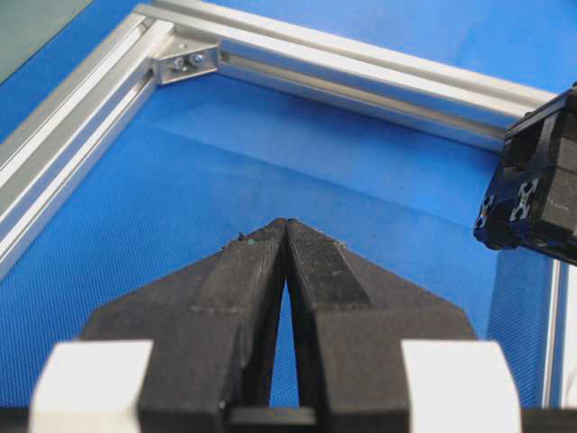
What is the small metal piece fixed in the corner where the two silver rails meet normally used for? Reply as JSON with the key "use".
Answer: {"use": "joining two rails at a corner"}
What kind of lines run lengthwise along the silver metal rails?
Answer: Long straight grooves
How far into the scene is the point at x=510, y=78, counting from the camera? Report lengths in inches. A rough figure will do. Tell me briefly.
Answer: Depth: 15 inches.
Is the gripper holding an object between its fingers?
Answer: No, it's empty.
